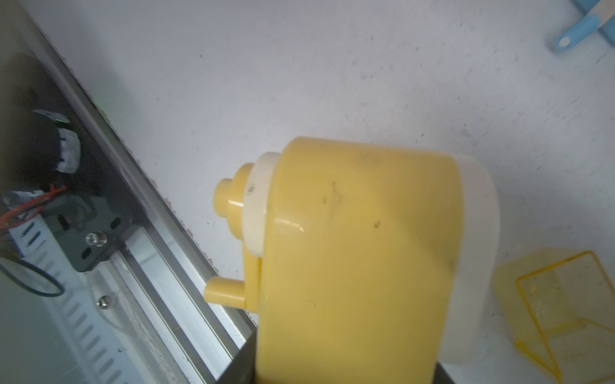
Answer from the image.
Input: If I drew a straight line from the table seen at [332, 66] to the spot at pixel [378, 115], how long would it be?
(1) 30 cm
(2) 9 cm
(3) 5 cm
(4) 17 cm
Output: 3
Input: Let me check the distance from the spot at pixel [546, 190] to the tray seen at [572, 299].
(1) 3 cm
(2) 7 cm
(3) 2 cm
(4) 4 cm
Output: 2
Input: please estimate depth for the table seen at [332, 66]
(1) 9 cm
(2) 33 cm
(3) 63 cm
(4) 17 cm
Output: 4
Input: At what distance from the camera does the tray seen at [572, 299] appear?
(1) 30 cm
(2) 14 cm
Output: 2
